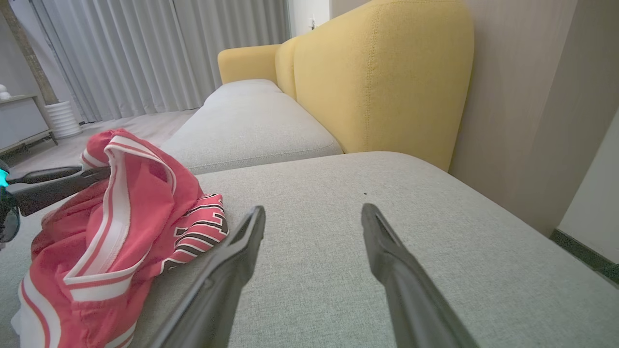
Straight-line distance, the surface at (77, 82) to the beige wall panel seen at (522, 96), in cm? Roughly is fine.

446 cm

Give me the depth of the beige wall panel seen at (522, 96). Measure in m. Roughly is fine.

0.51 m

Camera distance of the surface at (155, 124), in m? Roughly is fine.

2.67 m

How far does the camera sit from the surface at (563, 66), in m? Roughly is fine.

0.43 m

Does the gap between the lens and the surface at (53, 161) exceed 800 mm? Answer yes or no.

Yes

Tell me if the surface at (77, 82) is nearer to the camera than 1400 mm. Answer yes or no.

No

